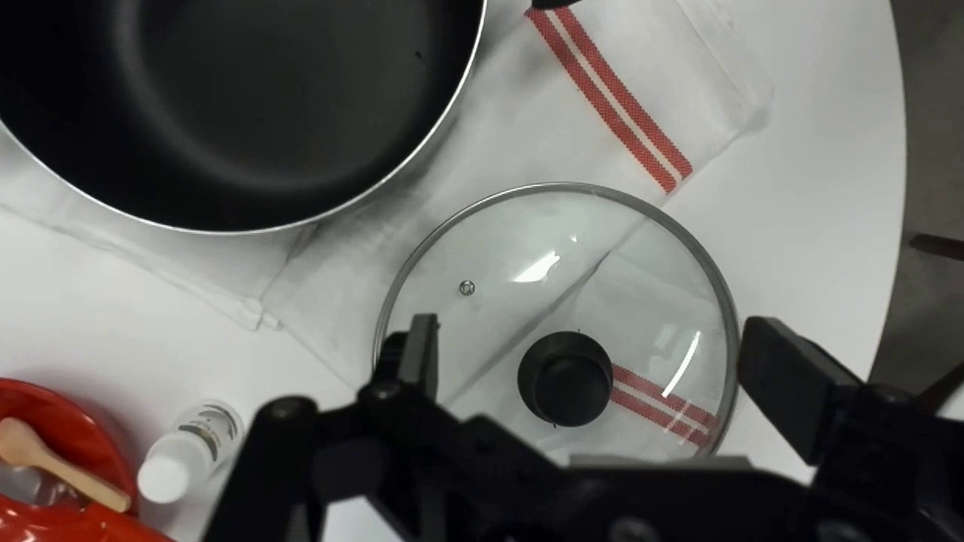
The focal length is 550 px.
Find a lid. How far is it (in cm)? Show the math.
Position in the image: (570, 284)
Endpoints: (417, 248), (734, 393)
Apparent size = √((734 − 417)² + (393 − 248)²) = 349 px
True size ≈ 24.0 cm
Depth = focal length × true size / apparent size = 550 × 24.0 / 349 = 37.8 cm
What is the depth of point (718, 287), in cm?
37.7
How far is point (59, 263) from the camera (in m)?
0.38
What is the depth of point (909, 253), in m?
1.25
